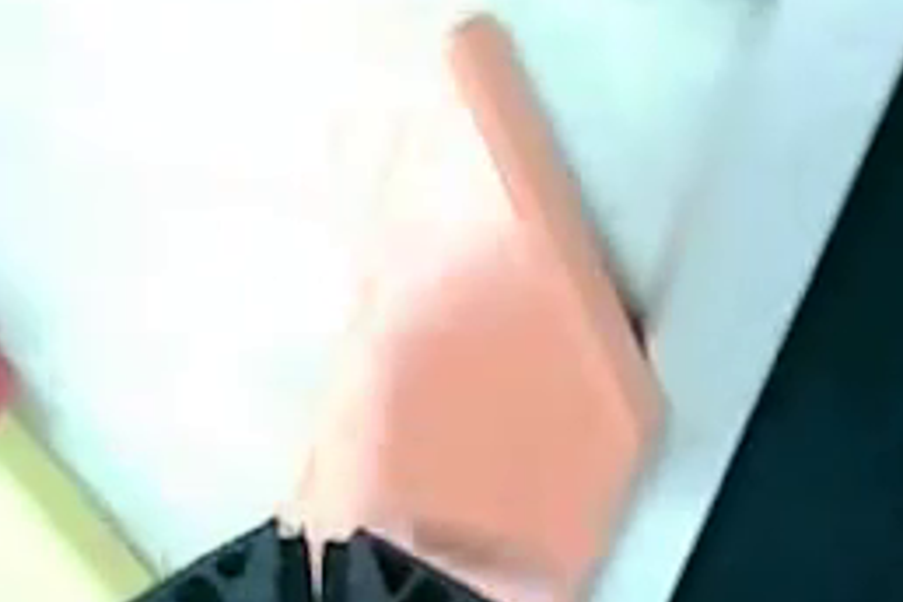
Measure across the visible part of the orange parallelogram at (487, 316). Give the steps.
Actual span ≈ 2.6 cm
Edges: (372, 271), (655, 382)
Span in pixels = √((655 - 372)² + (382 - 271)²) = 304 px
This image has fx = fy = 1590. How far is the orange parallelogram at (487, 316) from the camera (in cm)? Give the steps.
Distance from the camera = focal length · actual span / span in pixels = 1590 · 2.6 / 304 = 13.6 cm
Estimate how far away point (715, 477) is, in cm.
14.1
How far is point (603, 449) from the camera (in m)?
0.136
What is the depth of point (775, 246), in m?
0.131
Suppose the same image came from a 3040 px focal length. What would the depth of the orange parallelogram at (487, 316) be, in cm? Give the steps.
Distance from the camera = focal length · actual span / span in pixels = 3040 · 2.6 / 304 = 26.0 cm
